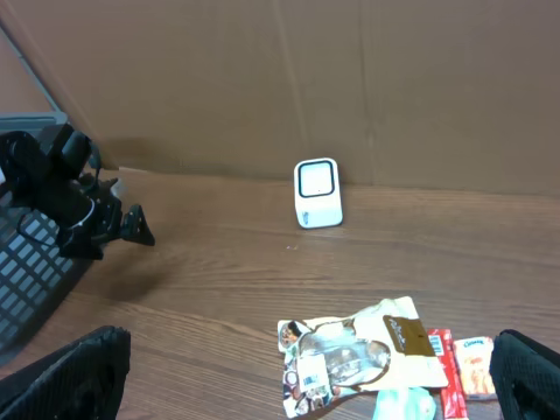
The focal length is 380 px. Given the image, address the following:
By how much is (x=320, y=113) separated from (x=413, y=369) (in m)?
0.490

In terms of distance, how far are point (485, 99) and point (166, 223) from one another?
0.706m

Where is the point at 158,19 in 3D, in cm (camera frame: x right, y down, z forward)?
(-23.2, -36.6, 74.2)

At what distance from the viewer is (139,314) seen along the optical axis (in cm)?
72.0

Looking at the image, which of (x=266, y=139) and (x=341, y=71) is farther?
(x=266, y=139)

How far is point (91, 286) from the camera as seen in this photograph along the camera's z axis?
80.2 cm

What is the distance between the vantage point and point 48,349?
71.1cm

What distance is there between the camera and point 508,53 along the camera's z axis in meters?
0.541

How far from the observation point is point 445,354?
51.8 centimetres

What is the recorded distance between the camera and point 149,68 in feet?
2.749

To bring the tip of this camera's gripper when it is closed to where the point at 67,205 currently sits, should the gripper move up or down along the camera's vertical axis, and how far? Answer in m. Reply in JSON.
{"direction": "up", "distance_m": 0.040}

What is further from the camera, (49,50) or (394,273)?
(49,50)

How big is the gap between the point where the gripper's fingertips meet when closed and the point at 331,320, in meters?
0.537

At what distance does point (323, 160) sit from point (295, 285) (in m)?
0.264

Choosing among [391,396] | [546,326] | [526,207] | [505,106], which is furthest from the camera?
[526,207]

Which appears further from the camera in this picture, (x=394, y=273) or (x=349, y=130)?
(x=349, y=130)

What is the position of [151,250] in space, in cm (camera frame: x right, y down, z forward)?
(-27.5, 8.7, 84.0)

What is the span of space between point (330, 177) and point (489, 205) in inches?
12.41

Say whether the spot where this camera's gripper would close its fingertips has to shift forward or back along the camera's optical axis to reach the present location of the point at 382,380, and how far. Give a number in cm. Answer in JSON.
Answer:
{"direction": "forward", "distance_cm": 40.5}

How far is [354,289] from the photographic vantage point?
644mm

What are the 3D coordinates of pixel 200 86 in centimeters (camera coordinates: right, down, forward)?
(-16.8, -26.2, 81.9)

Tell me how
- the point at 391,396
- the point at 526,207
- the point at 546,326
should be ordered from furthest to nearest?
1. the point at 526,207
2. the point at 546,326
3. the point at 391,396

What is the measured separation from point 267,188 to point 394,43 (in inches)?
17.11

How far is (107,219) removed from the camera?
62.7 centimetres

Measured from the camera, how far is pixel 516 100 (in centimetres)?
58.5

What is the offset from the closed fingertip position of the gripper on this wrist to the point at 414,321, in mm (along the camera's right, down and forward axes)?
(201, 138, 475)

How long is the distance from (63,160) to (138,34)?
0.354m
